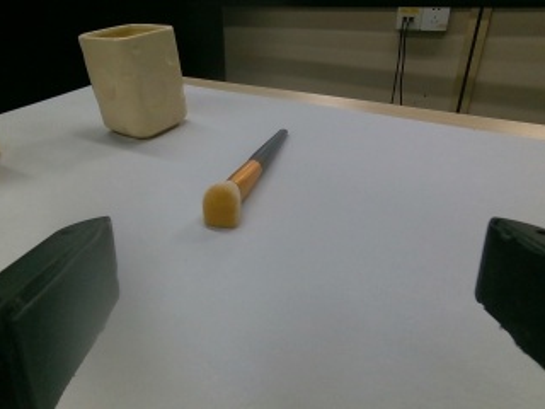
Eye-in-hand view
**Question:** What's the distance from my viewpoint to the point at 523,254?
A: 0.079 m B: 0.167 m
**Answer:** A

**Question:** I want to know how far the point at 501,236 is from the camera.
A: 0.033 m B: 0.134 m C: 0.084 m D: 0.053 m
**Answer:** C

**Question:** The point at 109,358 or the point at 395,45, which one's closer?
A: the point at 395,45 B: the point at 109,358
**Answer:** B

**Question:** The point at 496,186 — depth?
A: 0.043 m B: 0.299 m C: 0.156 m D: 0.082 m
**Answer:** B

